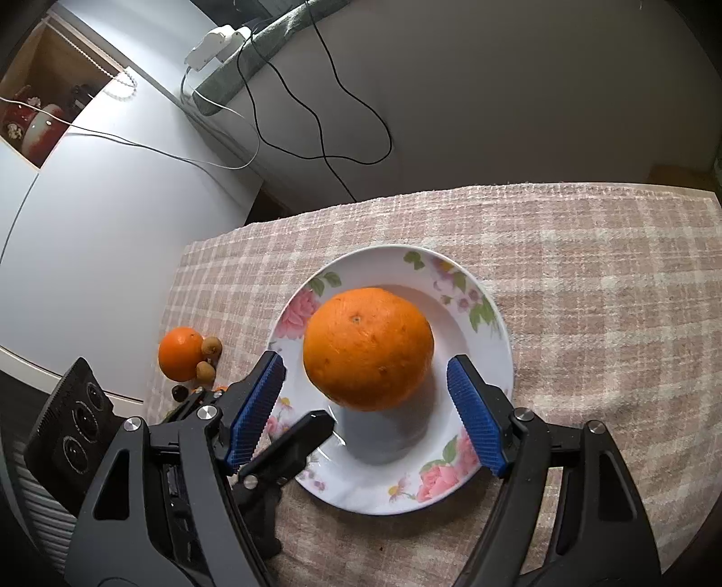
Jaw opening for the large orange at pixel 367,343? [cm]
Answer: 7
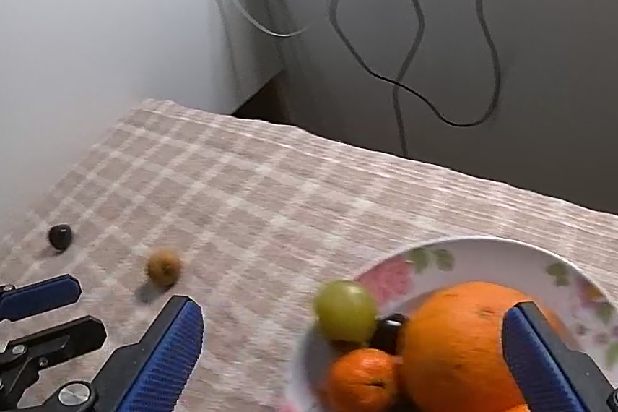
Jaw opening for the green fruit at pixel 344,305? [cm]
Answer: 3
